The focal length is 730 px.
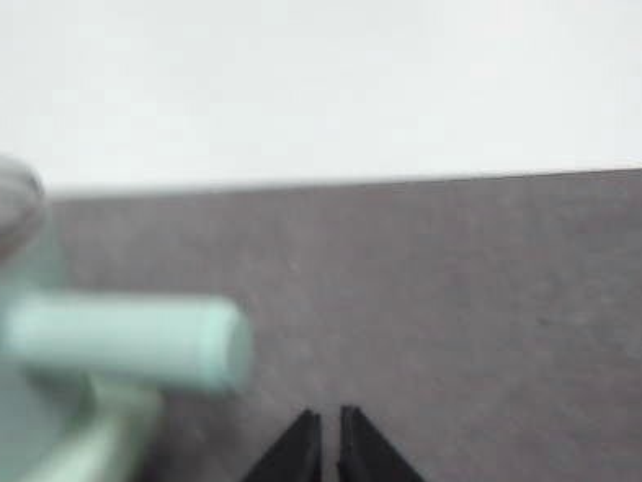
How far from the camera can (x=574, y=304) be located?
479 millimetres

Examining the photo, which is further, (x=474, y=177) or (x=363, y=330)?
(x=474, y=177)

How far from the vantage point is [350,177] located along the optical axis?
74.3 centimetres

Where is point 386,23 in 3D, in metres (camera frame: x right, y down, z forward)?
(0.060, -0.200, 0.683)

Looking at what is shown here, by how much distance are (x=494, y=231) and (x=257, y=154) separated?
0.864 feet

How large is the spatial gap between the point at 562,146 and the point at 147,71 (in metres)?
0.41

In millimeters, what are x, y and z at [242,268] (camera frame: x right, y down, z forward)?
(-62, 22, 577)

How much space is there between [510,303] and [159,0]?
1.436 ft

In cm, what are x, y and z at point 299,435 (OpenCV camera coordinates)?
(-0.3, 2.9, 10.9)

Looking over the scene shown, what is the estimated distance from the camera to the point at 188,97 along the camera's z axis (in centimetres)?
73.0

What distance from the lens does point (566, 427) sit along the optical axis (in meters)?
0.36

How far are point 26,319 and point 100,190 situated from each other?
1.753 ft

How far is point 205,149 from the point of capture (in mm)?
750

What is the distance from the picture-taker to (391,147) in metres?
0.73

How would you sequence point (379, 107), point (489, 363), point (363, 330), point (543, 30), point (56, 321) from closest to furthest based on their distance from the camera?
point (56, 321)
point (489, 363)
point (363, 330)
point (543, 30)
point (379, 107)

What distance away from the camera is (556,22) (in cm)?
66.5

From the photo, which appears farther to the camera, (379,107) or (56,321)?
(379,107)

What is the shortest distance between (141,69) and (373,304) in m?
0.37

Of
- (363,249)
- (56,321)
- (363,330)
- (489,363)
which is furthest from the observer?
(363,249)

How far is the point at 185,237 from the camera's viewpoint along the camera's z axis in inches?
25.63

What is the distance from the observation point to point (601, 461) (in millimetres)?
340

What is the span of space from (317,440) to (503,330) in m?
0.36

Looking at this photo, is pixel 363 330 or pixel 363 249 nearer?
pixel 363 330
